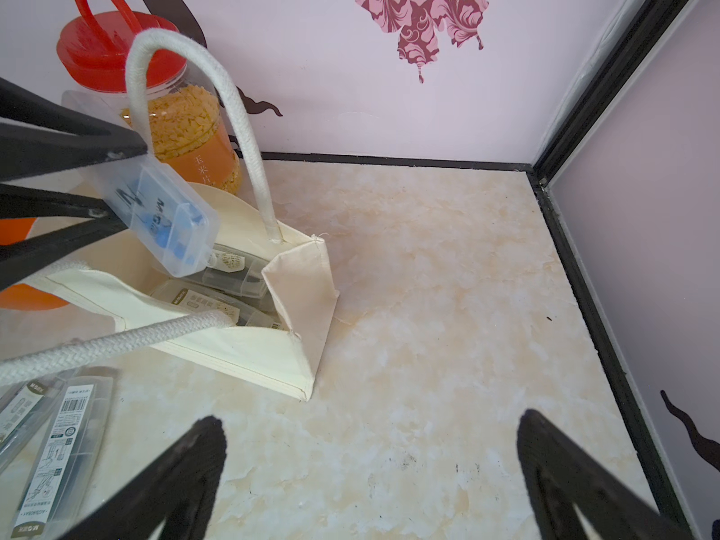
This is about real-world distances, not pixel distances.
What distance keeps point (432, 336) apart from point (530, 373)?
0.125 m

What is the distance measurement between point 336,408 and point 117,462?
21.2 cm

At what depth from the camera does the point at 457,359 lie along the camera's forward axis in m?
0.368

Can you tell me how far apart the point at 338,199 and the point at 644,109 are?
440 millimetres

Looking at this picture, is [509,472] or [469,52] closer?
[509,472]

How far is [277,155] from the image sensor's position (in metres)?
0.547

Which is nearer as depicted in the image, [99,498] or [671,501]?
[99,498]

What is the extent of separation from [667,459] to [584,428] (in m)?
0.118

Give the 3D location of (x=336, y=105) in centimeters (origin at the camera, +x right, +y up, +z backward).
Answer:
(-3.7, 25.3, -49.3)

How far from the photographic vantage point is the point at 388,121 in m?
0.515

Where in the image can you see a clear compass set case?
(160, 218)

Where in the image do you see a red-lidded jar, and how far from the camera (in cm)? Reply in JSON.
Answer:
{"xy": [183, 121], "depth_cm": 34.7}

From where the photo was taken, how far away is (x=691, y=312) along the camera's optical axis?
13.24 inches

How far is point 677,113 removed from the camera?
1.137ft

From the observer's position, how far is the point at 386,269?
0.423 metres

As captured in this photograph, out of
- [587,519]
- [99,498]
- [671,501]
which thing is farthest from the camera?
[671,501]

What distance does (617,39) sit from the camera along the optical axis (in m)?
0.403

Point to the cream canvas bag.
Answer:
(239, 348)

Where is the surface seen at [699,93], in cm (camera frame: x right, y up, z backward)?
(38.5, 18.6, -32.3)

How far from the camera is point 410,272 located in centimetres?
42.2
